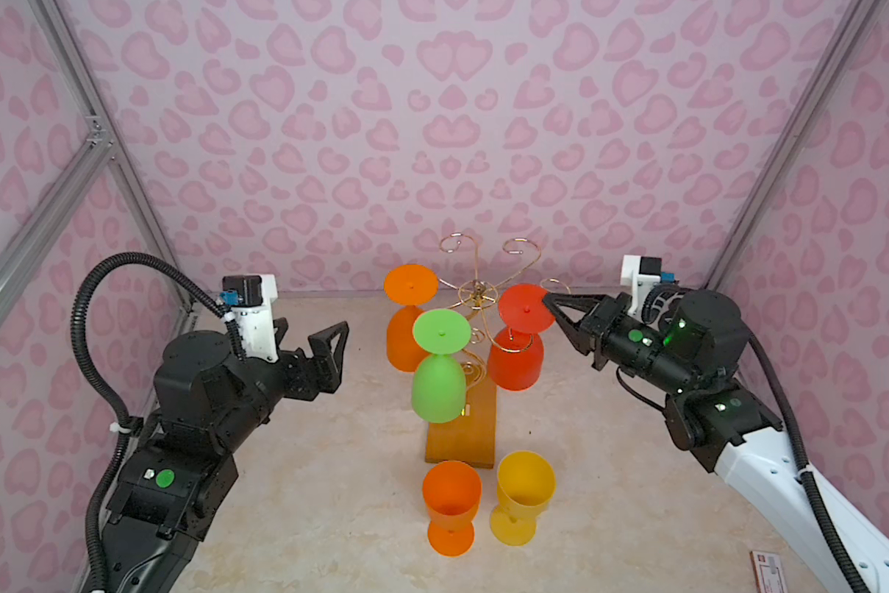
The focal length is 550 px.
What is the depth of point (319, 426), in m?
1.025
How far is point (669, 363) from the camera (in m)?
0.608
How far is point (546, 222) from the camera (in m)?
1.131
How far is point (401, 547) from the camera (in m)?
0.875
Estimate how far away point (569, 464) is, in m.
0.969
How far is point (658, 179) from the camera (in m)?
1.055
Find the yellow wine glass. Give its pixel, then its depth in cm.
(525, 485), 83.5 cm
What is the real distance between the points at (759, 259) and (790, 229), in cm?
10.0
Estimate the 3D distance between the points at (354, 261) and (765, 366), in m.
0.811
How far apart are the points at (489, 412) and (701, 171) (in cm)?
60.6
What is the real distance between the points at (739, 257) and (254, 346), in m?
1.040
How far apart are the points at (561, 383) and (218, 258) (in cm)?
76.5
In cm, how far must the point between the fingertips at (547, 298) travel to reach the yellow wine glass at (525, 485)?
30.1
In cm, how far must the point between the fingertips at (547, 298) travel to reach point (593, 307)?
6.2
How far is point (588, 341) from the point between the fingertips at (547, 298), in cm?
9.3
